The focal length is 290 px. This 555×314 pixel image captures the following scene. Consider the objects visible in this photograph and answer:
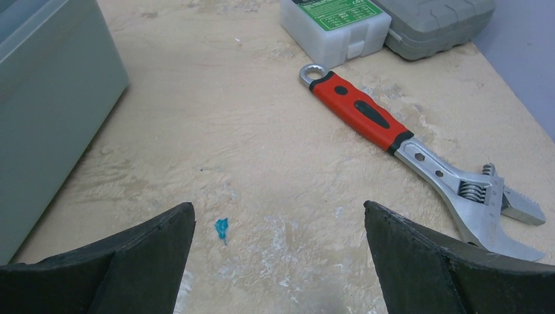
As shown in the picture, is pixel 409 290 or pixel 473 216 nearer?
pixel 409 290

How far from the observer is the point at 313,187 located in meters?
0.239

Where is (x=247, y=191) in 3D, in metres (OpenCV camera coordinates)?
(-0.030, 0.026, 0.237)

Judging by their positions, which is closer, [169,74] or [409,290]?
[409,290]

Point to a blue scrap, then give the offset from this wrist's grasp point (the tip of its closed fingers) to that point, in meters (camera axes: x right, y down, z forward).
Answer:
[221, 227], offset (-0.046, 0.026, 0.072)

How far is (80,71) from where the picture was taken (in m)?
0.227

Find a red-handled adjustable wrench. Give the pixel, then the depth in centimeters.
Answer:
[393, 134], 24.8 centimeters

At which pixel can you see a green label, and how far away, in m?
(334,27), 0.290 m

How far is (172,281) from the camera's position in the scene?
118mm

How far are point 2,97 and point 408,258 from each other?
23.5 cm

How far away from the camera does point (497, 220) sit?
0.675ft

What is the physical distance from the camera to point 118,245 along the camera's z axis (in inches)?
3.38

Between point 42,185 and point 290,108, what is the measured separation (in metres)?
0.215

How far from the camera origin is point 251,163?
0.825ft

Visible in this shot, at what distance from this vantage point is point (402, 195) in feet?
0.765

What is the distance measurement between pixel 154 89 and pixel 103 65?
56mm

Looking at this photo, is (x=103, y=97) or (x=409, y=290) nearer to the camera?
(x=409, y=290)

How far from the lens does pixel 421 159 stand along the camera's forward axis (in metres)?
0.242

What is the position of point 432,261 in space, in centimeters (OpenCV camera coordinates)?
(4.4, 2.9, 8.2)

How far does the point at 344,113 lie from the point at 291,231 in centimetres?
12.1
